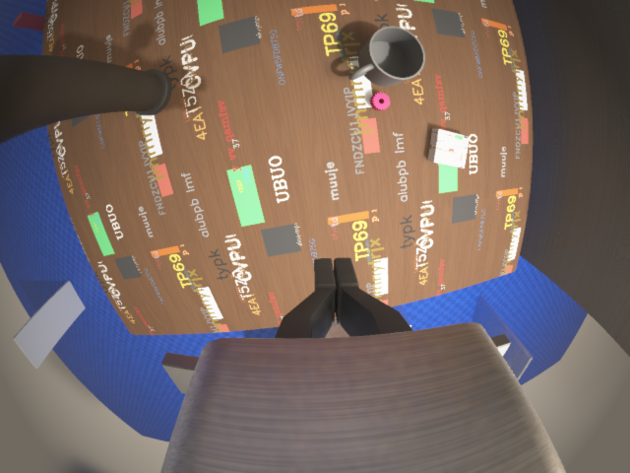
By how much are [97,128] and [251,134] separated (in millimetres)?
357

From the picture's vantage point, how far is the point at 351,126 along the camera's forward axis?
1.325 ft

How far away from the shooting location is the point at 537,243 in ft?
1.80

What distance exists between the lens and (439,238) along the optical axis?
505mm

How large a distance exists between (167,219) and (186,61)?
31.1 centimetres

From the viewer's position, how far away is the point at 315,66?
1.170 feet

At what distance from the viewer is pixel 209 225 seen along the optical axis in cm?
46.3

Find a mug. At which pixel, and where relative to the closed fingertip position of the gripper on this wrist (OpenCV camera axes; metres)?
(390, 57), offset (0.123, -0.335, 0.218)

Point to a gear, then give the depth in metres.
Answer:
(382, 100), 0.372 metres

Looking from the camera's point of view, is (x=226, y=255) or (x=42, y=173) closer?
(x=226, y=255)

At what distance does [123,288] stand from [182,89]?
0.51m

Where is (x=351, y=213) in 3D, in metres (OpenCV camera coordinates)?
(0.070, -0.044, 0.471)

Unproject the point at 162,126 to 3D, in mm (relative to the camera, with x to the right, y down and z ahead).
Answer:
(-283, -204, 376)

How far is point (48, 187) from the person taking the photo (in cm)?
119.0

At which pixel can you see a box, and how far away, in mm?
(448,148), 399 mm

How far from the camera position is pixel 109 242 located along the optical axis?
46.3 cm

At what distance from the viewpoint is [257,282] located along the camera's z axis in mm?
523

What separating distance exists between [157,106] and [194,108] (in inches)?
2.76

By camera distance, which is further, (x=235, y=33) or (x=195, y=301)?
(x=195, y=301)
